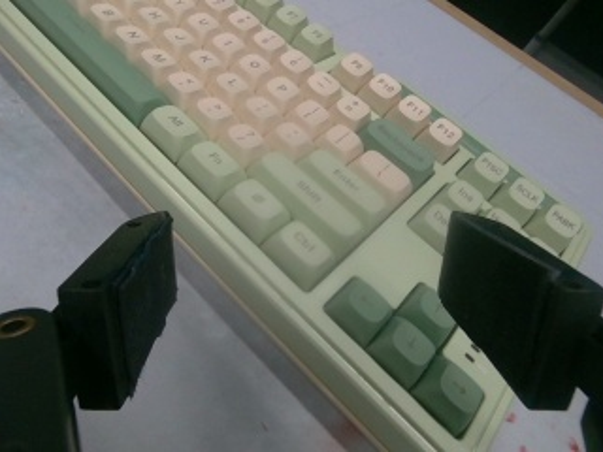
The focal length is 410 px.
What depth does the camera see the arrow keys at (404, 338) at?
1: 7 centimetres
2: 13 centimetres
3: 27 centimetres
2
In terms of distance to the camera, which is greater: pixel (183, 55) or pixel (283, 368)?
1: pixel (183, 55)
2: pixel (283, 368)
1
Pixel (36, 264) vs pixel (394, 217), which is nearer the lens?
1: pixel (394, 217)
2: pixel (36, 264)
2
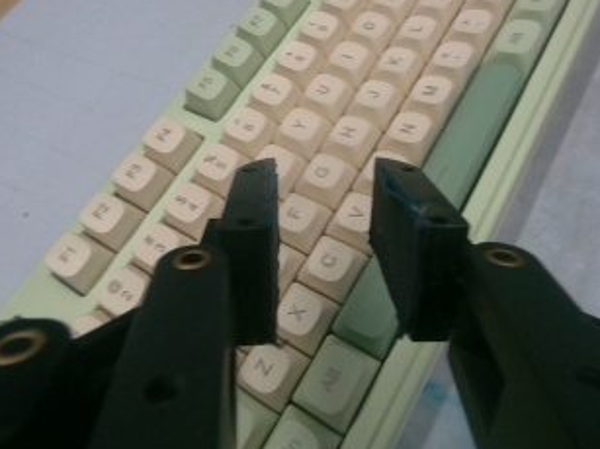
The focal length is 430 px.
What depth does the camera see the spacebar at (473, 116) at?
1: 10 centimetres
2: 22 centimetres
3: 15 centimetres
3
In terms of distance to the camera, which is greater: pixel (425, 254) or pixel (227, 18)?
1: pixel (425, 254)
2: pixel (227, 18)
2
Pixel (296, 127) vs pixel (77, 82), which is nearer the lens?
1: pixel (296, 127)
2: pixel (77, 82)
1
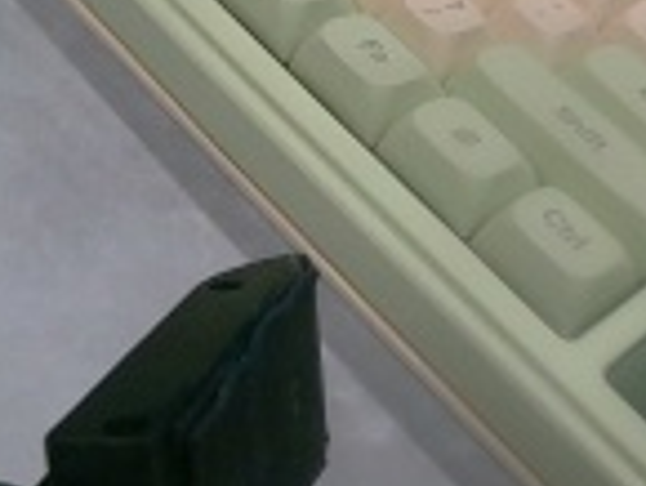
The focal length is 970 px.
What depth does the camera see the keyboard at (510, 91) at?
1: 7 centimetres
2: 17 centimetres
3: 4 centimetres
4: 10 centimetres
2
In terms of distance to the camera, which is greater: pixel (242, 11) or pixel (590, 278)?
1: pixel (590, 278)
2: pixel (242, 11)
2
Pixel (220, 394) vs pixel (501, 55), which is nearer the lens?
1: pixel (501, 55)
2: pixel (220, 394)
2
